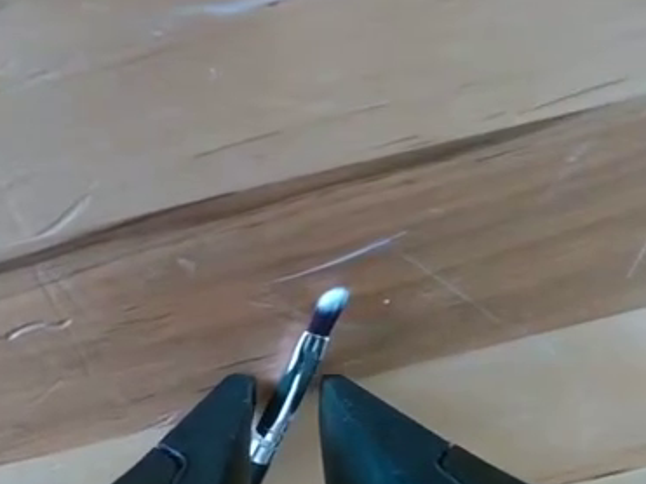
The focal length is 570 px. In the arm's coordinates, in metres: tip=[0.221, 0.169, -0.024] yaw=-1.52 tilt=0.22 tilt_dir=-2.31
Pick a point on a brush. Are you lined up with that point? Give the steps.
Brush: at (307, 356)
Where the gripper would land: (296, 398)
Error right in the picture ≈ 0.002 m
Error up in the picture ≈ 0.010 m
Picture right, in the arm's axes = (cos(yaw), sin(yaw)) = (cos(-1.52), sin(-1.52)) = (0.051, -0.999)
Picture up, in the arm's axes = (-sin(yaw), cos(yaw)) = (0.999, 0.051)
Move = error right * picture right + error up * picture up = 0.002 * (0.051, -0.999) + 0.010 * (0.999, 0.051) = (0.010, -0.001) m
Goal = tip + move = (0.221, 0.169) + (0.010, -0.001) = (0.231, 0.168) m
Length of the move = sqrt(0.010^2 + (-0.001)^2) = 0.010 m
Lined up (within 0.02 m)? 0.010 < 0.02, so yes
